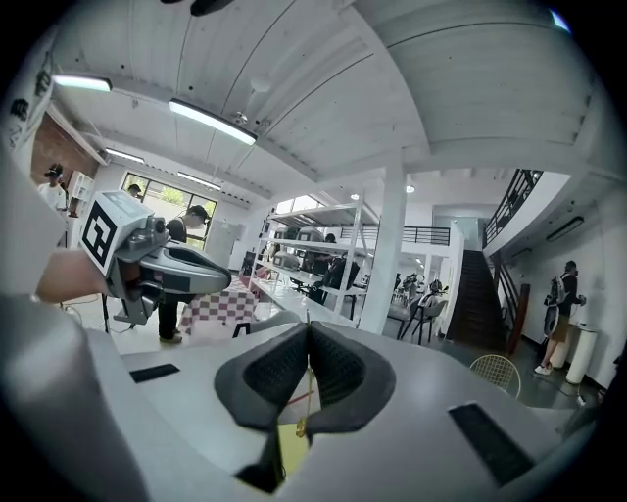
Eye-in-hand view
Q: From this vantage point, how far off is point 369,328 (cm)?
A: Point 369,328 sits about 145.2 cm away.
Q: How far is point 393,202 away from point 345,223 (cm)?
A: Roughly 71.8 cm in a straight line.
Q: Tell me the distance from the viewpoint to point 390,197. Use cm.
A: The camera is 158.9 cm from point 390,197.
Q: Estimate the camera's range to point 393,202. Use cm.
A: Estimated at 155.6 cm.
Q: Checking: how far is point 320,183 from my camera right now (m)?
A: Depth: 2.637 m.
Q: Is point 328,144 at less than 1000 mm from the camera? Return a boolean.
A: False
